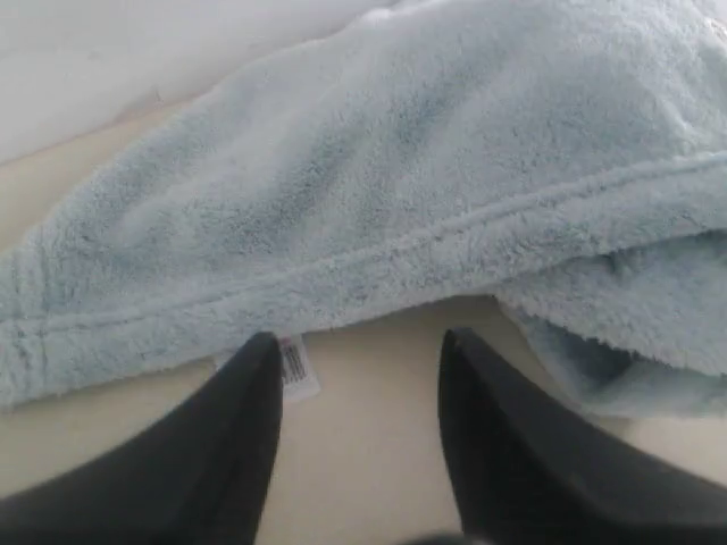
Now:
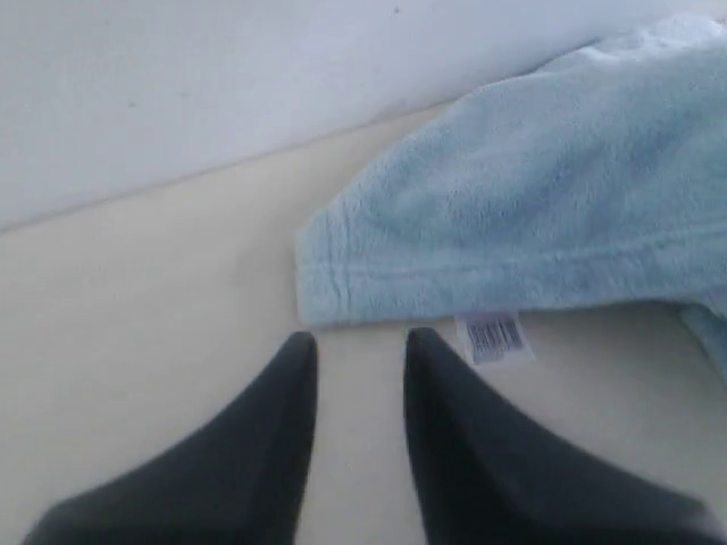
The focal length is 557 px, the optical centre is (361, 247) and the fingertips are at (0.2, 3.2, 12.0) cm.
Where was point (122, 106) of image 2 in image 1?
out of view
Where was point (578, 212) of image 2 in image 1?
[347, 208]
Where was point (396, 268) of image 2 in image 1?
[119, 311]
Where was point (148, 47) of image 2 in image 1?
out of view
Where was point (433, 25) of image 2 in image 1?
out of view
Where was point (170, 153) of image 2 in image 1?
out of view
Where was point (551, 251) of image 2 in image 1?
[322, 259]
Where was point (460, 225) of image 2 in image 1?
[208, 242]
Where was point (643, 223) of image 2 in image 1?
[418, 212]
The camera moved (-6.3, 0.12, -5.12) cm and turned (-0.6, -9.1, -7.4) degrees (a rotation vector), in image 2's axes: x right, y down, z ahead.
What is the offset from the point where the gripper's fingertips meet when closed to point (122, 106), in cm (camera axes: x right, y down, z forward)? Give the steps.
Match in image 1: out of view, so can't triangulate
Depth by eye ≈ 20.6 cm
Right of the camera = (x − centre x) × depth / focal length = (122 − 361) × 20.6 / 557 = -8.8 cm
Down from the camera = (y − centre y) × depth / focal length = (106 − 247) × 20.6 / 557 = -5.2 cm
Offset = (right, down, depth) − fingertips = (-8.8, -5.2, 20.6) − (0.2, 3.2, 12.0) = (-9.0, -8.4, 8.6) cm
If I closed now, would that point be between the fingertips? no
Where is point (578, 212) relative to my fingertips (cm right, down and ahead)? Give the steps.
Match in image 1: (347, 208)
Lens distortion: small
Corrected for the turn = (347, 208) rotated by (0.6, 9.1, 7.4) degrees = (441, 206)
Parallax in x = 441 − 578 = -137 px
Pixels from centre = 441 − 361 = 80 px
Depth = (focal length × move right − pixels from centre × move ahead) / parallax = (557 × (-6.3) − 80 × (-5.12)) / (-137) = (-3509.1 − (-409.6)) / (-137) = -3099.5 / (-137) = 22.6 cm
Right of the camera = (x − centre x) × depth / focal length = (578 − 361) × 22.6 / 557 = 8.8 cm
Down from the camera = (y − centre y) × depth / focal length = (212 − 247) × 22.6 / 557 = -1.4 cm
Offset = (right, down, depth) − fingertips = (8.8, -1.4, 22.6) − (0.2, 3.2, 12.0) = (8.6, -4.6, 10.6) cm
If I closed now, would that point be between the fingertips? no
